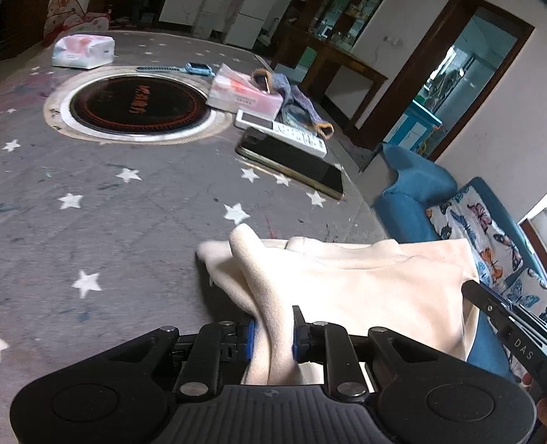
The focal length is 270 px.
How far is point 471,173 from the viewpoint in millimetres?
1481

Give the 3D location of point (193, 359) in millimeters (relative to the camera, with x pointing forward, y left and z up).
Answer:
(71, 24, -41)

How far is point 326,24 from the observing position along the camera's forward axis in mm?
3239

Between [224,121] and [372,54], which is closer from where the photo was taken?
[224,121]

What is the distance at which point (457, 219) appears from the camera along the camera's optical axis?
1.25m

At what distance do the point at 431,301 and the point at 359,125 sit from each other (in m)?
2.64

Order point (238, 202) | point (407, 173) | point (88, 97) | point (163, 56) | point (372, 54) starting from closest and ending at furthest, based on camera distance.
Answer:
point (238, 202) → point (88, 97) → point (163, 56) → point (407, 173) → point (372, 54)

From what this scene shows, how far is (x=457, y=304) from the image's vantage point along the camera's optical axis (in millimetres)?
194

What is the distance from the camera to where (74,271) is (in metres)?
0.16

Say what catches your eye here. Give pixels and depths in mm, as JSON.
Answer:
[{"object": "grey star-patterned table", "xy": [108, 208], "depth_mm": 210}, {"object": "black phone", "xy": [293, 165], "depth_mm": 363}, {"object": "cream fleece garment", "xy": [362, 281], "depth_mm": 210}, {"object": "blue cloth", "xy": [300, 101], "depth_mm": 468}, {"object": "round built-in cooktop", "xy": [137, 104], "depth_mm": 349}, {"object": "white remote", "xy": [282, 131], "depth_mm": 414}]

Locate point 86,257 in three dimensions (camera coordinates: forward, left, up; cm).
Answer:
(17.3, 14.6, -2.4)

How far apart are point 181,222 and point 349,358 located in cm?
19.9

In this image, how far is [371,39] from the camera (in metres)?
2.23

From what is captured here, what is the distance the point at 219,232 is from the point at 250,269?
11.6cm

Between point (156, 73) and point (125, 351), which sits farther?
point (156, 73)

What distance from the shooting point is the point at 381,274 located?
216mm

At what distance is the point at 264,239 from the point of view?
240 mm

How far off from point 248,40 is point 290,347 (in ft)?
15.31
